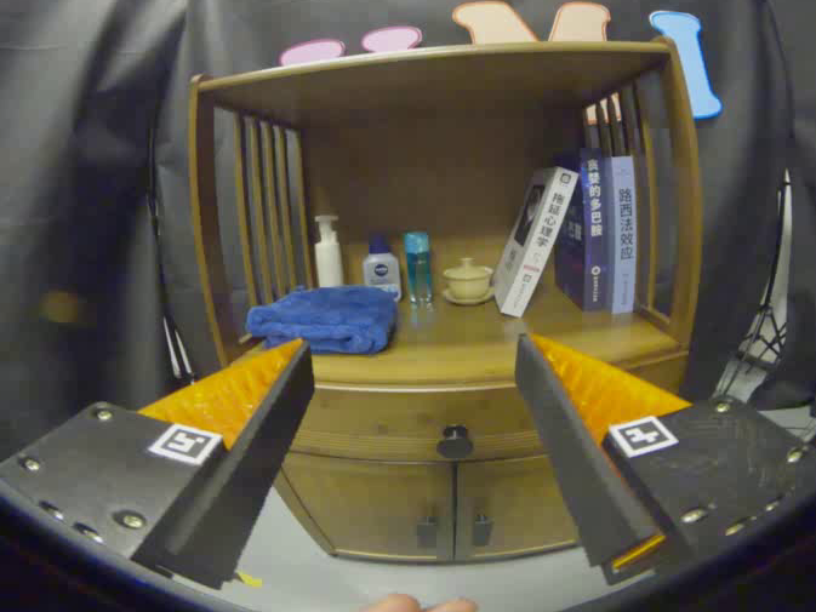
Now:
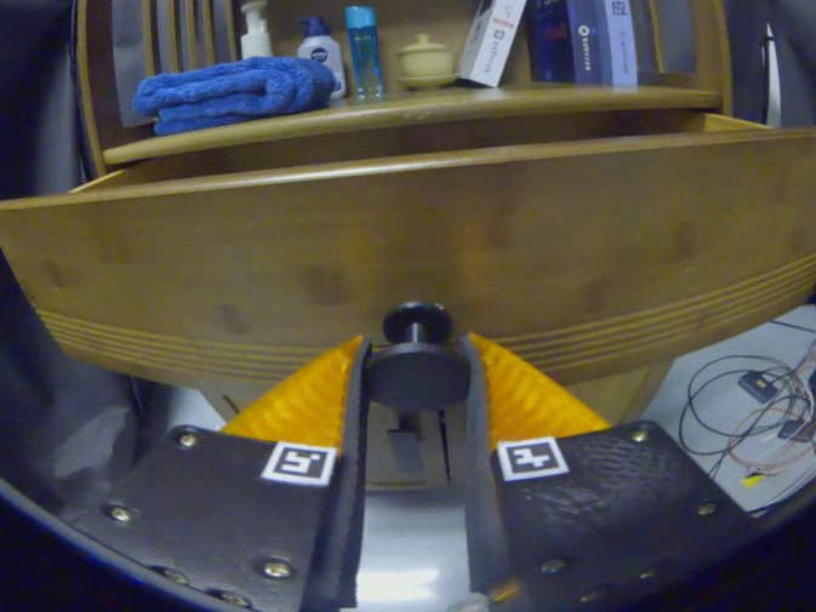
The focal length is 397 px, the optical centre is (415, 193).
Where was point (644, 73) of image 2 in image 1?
[637, 307]
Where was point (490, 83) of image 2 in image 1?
[517, 314]
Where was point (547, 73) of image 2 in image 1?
[565, 288]
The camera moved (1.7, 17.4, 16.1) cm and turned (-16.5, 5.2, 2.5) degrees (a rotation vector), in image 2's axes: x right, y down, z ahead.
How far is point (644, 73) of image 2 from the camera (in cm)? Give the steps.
Match in image 1: (637, 307)
Lens distortion: too large to triangulate
Depth by eye ≈ 36.6 cm
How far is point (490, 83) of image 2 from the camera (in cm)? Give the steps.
Match in image 1: (517, 314)
Lens distortion: too large to triangulate
Depth by eye ≈ 43.0 cm
